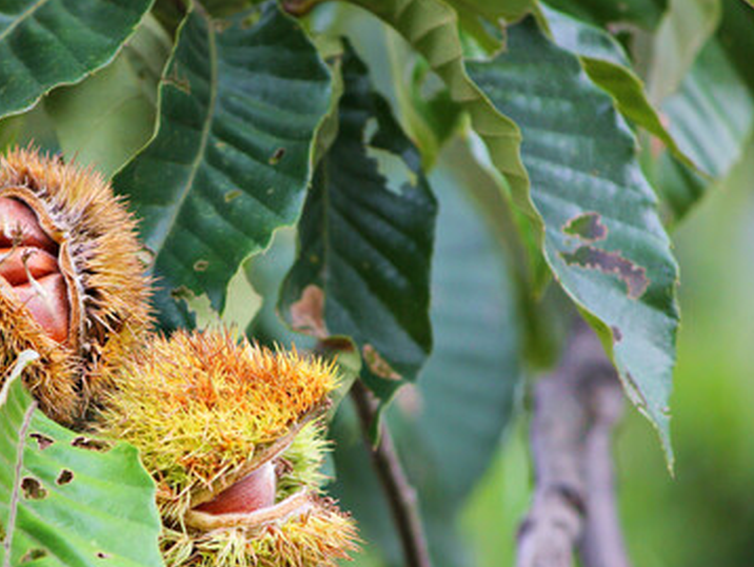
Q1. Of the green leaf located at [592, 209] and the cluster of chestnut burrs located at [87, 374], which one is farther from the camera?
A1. The green leaf

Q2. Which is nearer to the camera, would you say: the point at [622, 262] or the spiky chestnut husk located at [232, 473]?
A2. The spiky chestnut husk located at [232, 473]

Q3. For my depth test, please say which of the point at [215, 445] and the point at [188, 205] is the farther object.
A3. The point at [188, 205]

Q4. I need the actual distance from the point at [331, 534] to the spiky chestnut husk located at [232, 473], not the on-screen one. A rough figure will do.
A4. 3cm

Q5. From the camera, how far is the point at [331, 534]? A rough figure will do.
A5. 37cm

